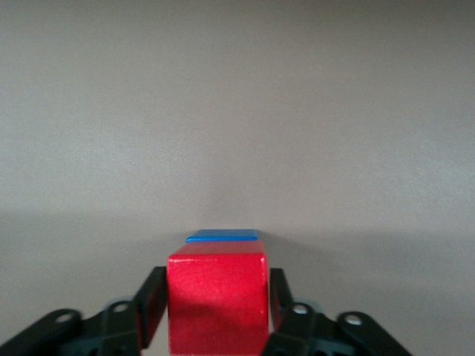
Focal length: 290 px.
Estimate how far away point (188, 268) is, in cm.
14.1
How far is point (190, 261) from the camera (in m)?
0.141
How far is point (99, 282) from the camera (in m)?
0.241
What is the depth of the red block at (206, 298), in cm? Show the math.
Real size ≈ 4.9 cm
Edge pixels: (168, 298), (268, 298)
Apparent size = 268 − 168 = 100 px
Depth = focal length × real size / apparent size = 290 × 4.9 / 100 = 14.2 cm
